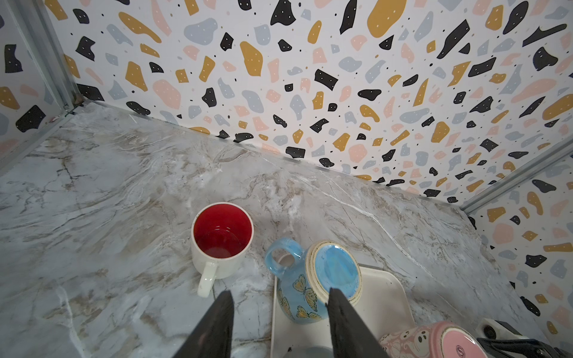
(1) Measured only along the gripper's pointing direction, how far away from the fingertips is the blue-based mug near (325, 267)? Round it.
Solution: 12 cm
(2) lateral offset of the blue-based mug near (325, 267) from the gripper fingers? Round it.
Solution: Right by 5 cm
(3) Let me know the depth of the blue handle near (285, 242). Round it.
Solution: 28 cm
